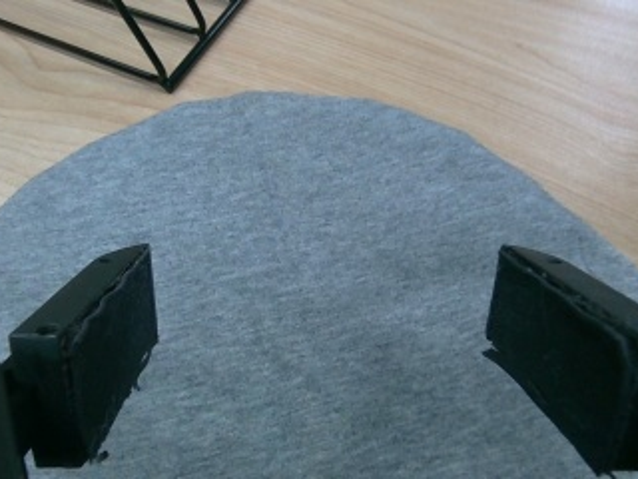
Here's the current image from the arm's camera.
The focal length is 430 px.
<question>Which of point (x=70, y=406) or point (x=403, y=348) is the shorter distance from the camera?</question>
<answer>point (x=70, y=406)</answer>
<question>Which of point (x=389, y=78) or point (x=405, y=432) is the shorter distance from the camera?</question>
<answer>point (x=405, y=432)</answer>
<question>Which of point (x=10, y=154) or point (x=323, y=368) is the shorter distance from the camera?</question>
<answer>point (x=323, y=368)</answer>
<question>Estimate the distance from the camera to point (x=467, y=350). (Unit: centimetres)</question>
<answer>13.6 centimetres, roughly.</answer>
<question>I want to know how far point (x=405, y=432) is from point (x=467, y=350). (Unit: centimetres)</question>
<answer>Best guess: 3.2 centimetres.</answer>
<question>What's the as-the-crow-flies distance from point (x=323, y=368) to point (x=389, y=78) (centimetres)?</question>
<answer>Close to 12.9 centimetres.</answer>
<question>For the log: distance between point (x=70, y=406) and point (x=403, y=348) (centimetres)?</question>
<answer>Close to 9.7 centimetres.</answer>
